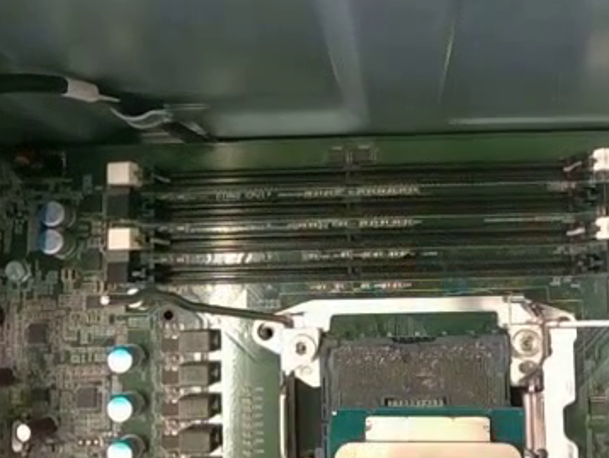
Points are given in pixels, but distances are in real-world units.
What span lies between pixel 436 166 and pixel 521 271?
4.3 cm

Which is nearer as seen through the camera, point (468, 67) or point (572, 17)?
point (572, 17)

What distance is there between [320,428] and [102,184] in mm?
107

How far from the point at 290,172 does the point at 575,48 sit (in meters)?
0.100

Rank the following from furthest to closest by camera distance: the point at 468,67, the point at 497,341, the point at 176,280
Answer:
the point at 176,280
the point at 497,341
the point at 468,67

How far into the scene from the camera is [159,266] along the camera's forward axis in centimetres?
22.2

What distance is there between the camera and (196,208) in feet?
0.736

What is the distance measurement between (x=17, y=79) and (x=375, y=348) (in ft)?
0.397

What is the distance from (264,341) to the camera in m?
0.217

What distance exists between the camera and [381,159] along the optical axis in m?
0.218

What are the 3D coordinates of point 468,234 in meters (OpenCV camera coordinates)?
(0.052, 0.002, 0.211)

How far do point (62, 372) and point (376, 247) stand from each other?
0.359 ft

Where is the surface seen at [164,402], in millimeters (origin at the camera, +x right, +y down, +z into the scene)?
(-44, 56, 220)

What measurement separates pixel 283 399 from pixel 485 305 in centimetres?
7.0

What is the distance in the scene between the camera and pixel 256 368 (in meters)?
0.218

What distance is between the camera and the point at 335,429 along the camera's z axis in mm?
155

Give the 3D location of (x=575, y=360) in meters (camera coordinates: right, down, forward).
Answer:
(0.086, 0.041, 0.204)

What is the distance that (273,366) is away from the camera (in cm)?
21.7

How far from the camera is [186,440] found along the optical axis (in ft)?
0.696

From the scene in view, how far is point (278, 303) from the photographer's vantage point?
219 mm

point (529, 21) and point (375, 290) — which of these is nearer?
point (529, 21)

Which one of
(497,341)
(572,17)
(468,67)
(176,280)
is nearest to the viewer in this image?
(572,17)
